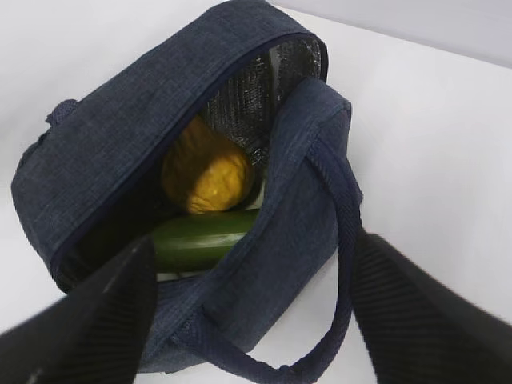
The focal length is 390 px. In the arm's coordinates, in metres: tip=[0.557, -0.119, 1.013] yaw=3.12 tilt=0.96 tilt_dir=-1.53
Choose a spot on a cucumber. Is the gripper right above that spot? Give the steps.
Cucumber: pixel (190, 243)
Spot straight below the gripper: (277, 351)
Error right in the image ≈ -0.051 m
Error up in the image ≈ 0.054 m
Image right, in the arm's axes = (cos(yaw), sin(yaw)) = (cos(3.12), sin(3.12)) = (-1.000, 0.022)
Image up, in the arm's axes = (-sin(yaw), cos(yaw)) = (-0.022, -1.000)
Move = error right × image right + error up × image up = -0.051 × (-1.000, 0.022) + 0.054 × (-0.022, -1.000) = (0.050, -0.055) m
Goal = tip + move = (0.557, -0.119) + (0.050, -0.055) = (0.607, -0.174) m
Distance to move = √(0.050² + (-0.055)²) = 0.074 m
Lined up (within 0.02 m)? 0.074 ≥ 0.02, so no
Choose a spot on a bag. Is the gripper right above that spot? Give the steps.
Bag: pixel (242, 67)
Spot straight below the gripper: (277, 351)
Error right in the image ≈ -0.008 m
Error up in the image ≈ 0.120 m
Image right, in the arm's axes = (cos(yaw), sin(yaw)) = (cos(3.12), sin(3.12)) = (-1.000, 0.022)
Image up, in the arm's axes = (-sin(yaw), cos(yaw)) = (-0.022, -1.000)
Move = error right × image right + error up × image up = -0.008 × (-1.000, 0.022) + 0.120 × (-0.022, -1.000) = (0.005, -0.120) m
Goal = tip + move = (0.557, -0.119) + (0.005, -0.120) = (0.562, -0.239) m
Distance to move = √(0.005² + (-0.120)²) = 0.120 m
Lined up (within 0.02 m)? 0.120 ≥ 0.02, so no
